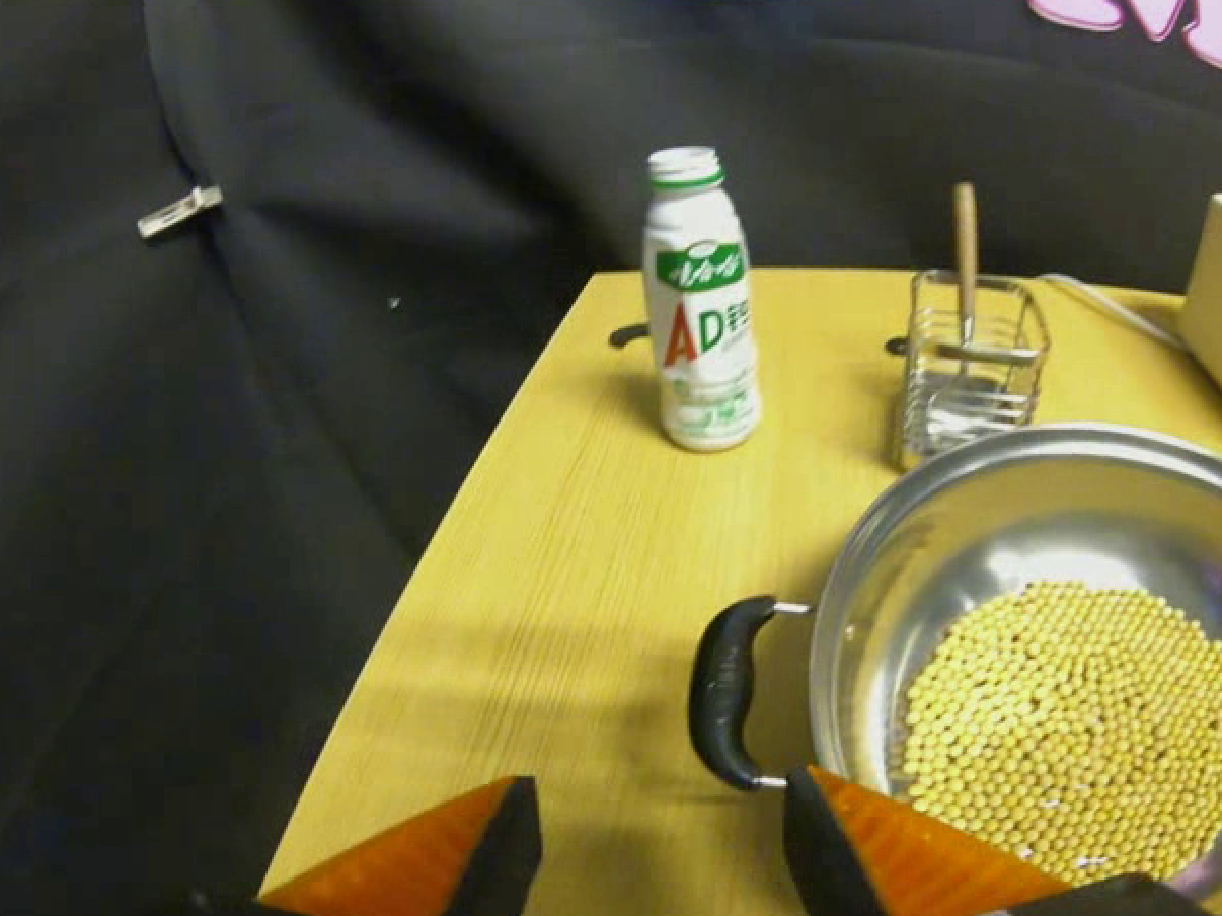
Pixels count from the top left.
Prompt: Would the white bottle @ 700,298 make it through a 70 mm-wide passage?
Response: Yes

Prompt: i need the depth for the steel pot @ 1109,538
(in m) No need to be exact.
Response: 0.28 m

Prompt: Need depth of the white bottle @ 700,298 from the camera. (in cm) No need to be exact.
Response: 32 cm

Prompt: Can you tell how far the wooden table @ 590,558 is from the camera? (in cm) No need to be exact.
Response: 34 cm

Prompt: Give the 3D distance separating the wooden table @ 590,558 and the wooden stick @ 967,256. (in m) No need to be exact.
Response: 0.31 m

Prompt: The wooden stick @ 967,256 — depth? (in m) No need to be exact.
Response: 0.34 m

